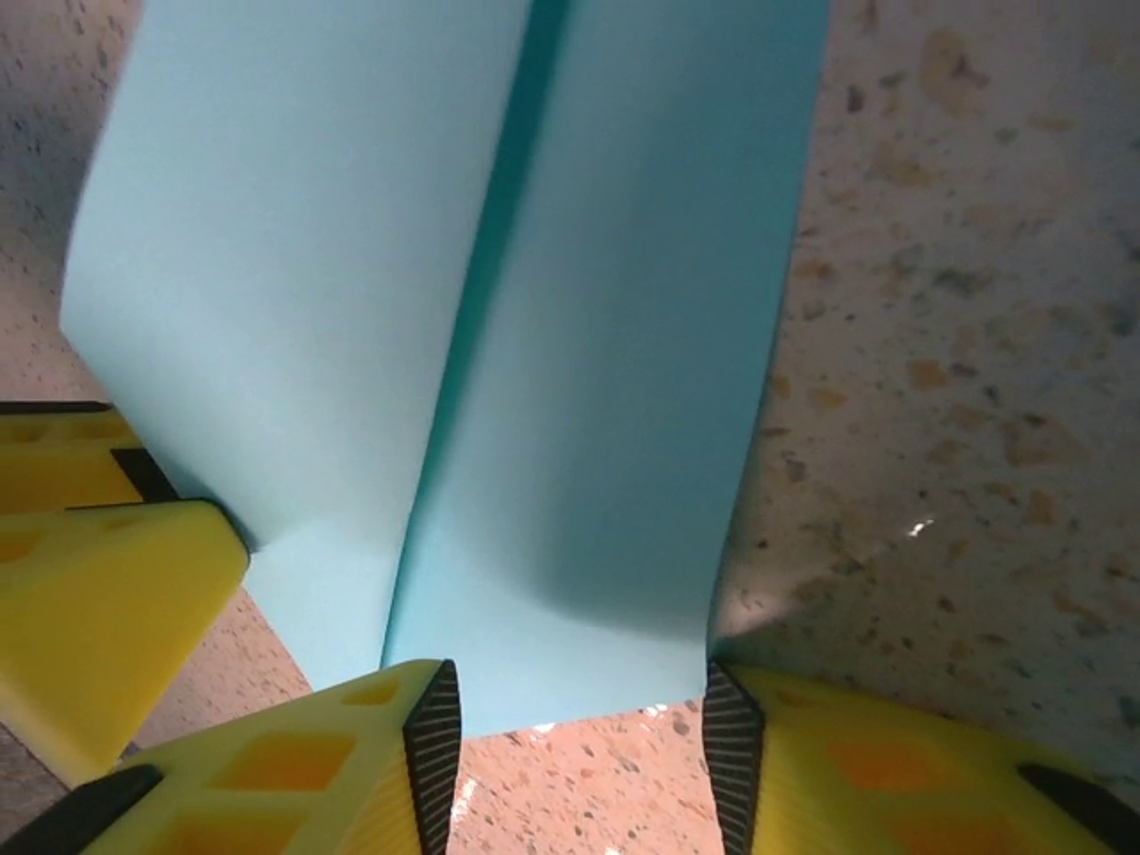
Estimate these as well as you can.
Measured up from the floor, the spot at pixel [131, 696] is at 1.8in.
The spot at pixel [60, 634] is 2.0in above the floor.
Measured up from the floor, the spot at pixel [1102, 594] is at 0.0in.
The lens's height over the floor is 2.4in.
